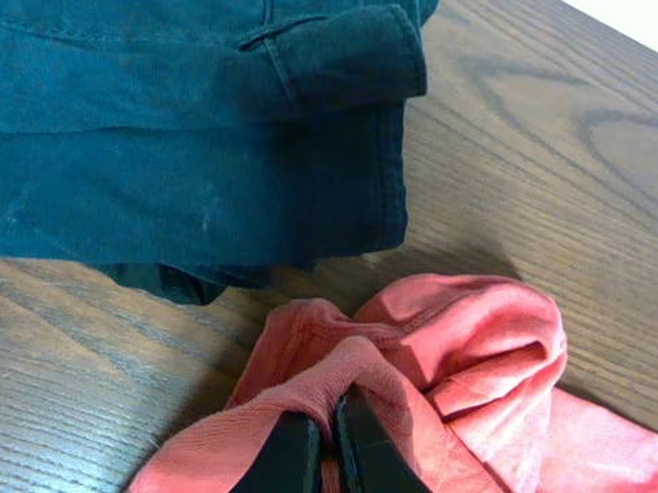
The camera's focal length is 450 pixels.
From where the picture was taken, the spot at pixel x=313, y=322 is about 21 cm away.
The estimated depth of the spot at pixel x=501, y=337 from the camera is 20 cm.
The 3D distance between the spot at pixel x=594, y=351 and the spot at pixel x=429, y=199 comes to 14 cm.
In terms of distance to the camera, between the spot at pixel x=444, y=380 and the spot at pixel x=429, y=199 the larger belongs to the spot at pixel x=429, y=199.
